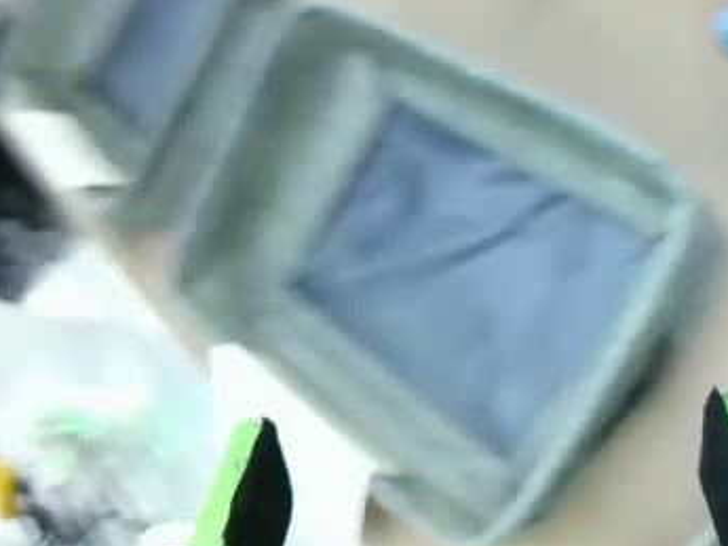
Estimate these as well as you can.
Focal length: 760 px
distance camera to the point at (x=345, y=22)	0.461m
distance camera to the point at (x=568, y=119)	0.365m
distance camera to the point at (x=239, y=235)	0.535m
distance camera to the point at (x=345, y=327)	0.523m
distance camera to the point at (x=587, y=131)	0.363m
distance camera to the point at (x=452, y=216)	0.495m
